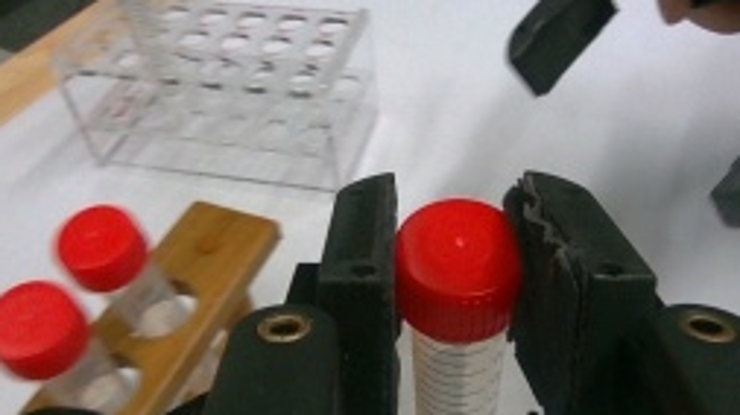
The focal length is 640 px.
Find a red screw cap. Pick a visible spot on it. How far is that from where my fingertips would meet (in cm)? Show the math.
Where the fingertips would meet: pixel (456, 244), depth: about 11.2 cm
Red screw cap: pixel (103, 244), depth: about 15.6 cm
Forward = object depth - fingertip depth = 15.6 - 11.2 = 4.4 cm
Right of the fingertips: about -8.3 cm
Down from the fingertips: about 0.2 cm
Straight-line distance = sqrt(forward^2 + right^2 + down^2) = sqrt(4.4^2 + (-8.3)^2 + 0.2^2) = 9.4 cm
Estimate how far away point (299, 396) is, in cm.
6.1
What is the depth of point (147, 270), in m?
0.168
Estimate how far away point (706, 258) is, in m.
0.309
